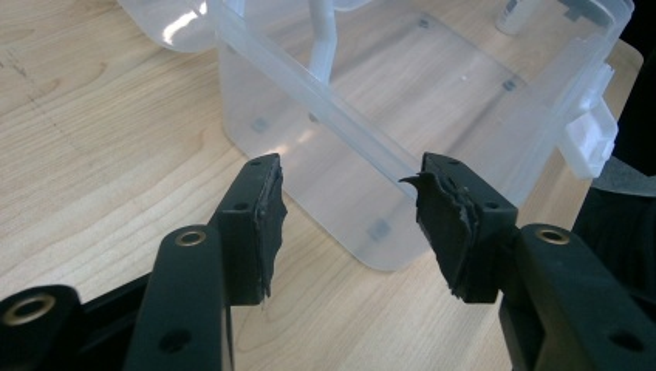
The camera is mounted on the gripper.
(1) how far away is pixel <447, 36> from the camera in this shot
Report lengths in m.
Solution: about 0.388 m
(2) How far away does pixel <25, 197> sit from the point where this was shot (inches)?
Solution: about 7.6 in
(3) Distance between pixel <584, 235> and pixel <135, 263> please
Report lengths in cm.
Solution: about 38.5 cm
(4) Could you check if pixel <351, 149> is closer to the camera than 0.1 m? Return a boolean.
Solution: false
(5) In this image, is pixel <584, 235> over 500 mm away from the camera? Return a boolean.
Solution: false
